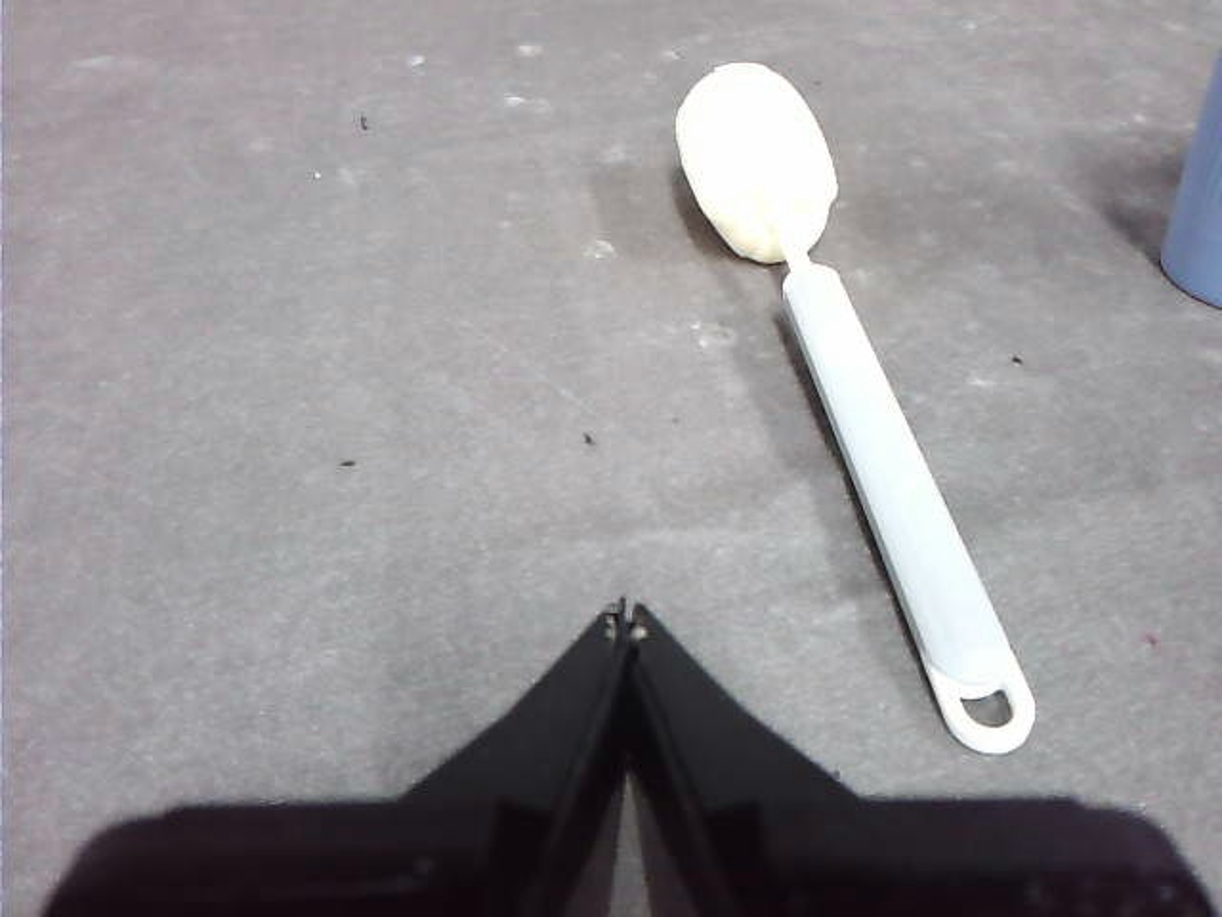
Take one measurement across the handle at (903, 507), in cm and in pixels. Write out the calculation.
Real span ≈ 1.8 cm
Opposite edges: (871, 522), (937, 492)
Span in pixels = √((937 - 871)² + (522 - 492)²) = 72 px
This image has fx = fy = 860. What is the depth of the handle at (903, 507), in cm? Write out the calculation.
Depth = focal length × real span / span in pixels = 860 × 1.8 / 72 = 21.5 cm
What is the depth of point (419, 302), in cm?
32.0
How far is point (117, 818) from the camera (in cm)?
18.5
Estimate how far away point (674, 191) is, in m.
0.379
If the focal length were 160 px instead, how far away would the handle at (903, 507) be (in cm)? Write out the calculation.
Depth = focal length × real span / span in pixels = 160 × 1.8 / 72 = 4.0 cm
